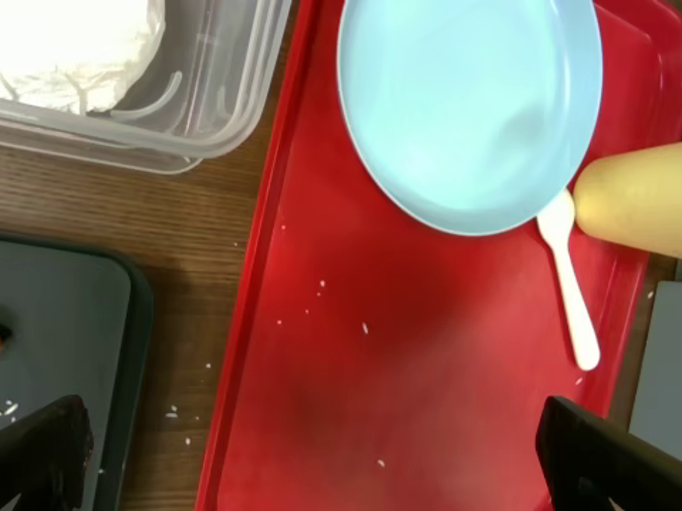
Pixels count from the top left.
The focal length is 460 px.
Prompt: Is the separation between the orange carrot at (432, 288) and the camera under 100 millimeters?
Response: The camera can't see the orange carrot from here.

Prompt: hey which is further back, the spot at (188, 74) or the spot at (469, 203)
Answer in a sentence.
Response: That would be the spot at (469, 203).

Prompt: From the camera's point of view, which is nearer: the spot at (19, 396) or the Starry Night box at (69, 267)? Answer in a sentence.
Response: No Starry Night box in view, so I can't say.

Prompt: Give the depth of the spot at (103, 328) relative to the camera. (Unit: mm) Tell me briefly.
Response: 220 millimeters or so.

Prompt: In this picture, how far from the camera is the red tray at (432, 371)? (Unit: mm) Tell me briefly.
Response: 304 millimeters.

